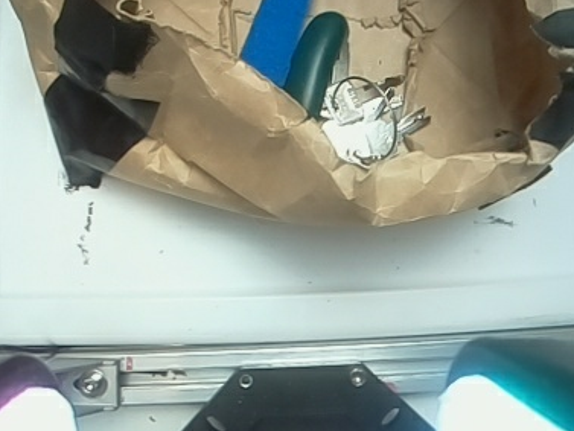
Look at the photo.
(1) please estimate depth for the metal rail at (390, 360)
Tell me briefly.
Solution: 0.291 meters, roughly.
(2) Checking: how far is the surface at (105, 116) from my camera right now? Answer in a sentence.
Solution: The surface at (105, 116) sits about 0.217 meters away.
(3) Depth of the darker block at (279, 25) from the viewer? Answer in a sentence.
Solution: The darker block at (279, 25) sits about 0.280 meters away.
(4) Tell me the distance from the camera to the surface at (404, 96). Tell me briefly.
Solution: Approximately 0.294 meters.
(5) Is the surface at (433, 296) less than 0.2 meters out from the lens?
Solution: no
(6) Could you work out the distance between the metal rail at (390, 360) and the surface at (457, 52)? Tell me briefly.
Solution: Roughly 0.182 meters.
